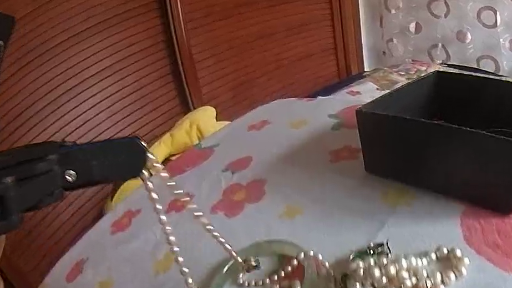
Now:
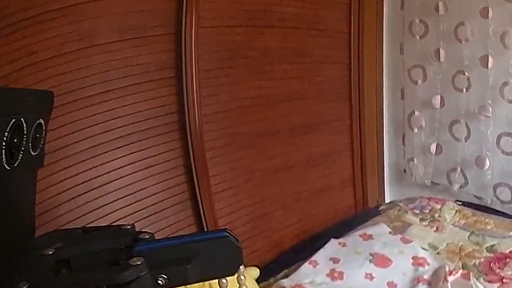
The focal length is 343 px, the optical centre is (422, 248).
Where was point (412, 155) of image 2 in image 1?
[391, 35]
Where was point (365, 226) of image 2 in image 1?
[352, 85]
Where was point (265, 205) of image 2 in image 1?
[248, 72]
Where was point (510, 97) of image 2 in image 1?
out of view
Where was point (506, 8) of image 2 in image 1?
out of view
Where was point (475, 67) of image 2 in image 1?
out of view
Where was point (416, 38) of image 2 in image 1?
out of view
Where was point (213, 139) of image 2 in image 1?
[193, 10]
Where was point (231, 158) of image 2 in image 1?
[211, 28]
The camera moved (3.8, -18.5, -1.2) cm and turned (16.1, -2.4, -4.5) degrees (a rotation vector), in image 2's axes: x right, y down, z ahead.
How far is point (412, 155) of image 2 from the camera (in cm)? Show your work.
Match in image 1: (391, 35)
Lens distortion: too large to triangulate
Estimated depth ≈ 232.3 cm
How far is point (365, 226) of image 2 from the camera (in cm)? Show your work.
Match in image 1: (352, 85)
Lens distortion: too large to triangulate
Estimated depth ≈ 126.9 cm
